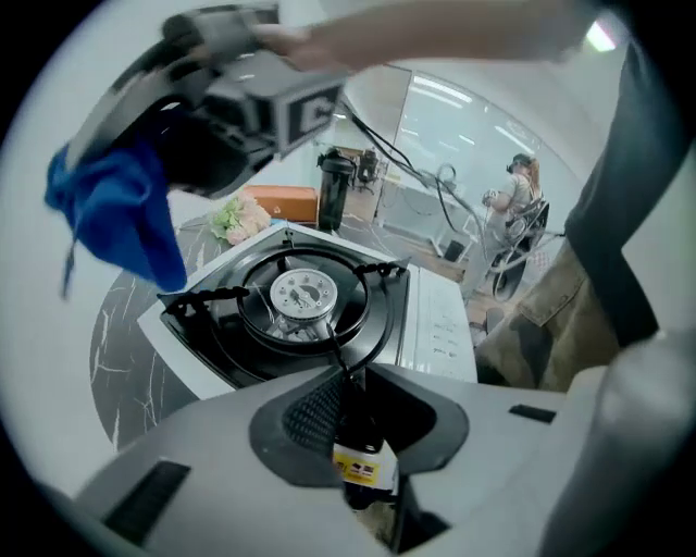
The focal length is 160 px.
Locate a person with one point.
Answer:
(521, 190)

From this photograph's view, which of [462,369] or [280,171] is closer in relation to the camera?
[462,369]

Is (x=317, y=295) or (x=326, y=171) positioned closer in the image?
(x=317, y=295)

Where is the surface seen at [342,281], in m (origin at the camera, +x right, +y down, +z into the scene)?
(-0.010, 0.000, 0.187)

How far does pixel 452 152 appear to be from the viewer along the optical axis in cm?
182.5

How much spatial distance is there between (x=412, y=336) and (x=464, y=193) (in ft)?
9.77

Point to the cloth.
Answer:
(121, 219)

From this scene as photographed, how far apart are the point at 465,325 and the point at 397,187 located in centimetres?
246.1

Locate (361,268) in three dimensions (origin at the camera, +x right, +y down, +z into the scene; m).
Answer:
(0.012, -0.015, 0.186)

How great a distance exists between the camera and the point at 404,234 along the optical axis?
2.62 metres

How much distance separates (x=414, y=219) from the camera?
2.42 m

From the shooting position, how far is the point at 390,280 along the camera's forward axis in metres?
0.20

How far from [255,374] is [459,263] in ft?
9.15

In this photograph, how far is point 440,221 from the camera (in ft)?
7.66

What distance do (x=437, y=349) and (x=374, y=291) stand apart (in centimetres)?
8.8

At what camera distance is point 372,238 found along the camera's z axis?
48.9cm

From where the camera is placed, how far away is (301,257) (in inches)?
8.01

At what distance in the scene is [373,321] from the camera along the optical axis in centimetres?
15.2

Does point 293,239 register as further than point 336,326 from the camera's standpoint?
Yes
